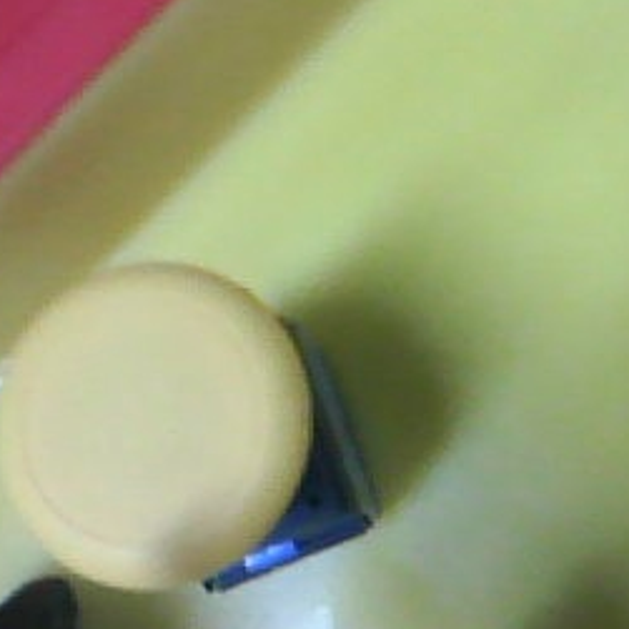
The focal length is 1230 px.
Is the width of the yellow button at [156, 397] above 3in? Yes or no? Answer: no
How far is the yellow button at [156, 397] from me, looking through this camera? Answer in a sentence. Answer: The yellow button at [156, 397] appears at a camera distance of 5.8in.
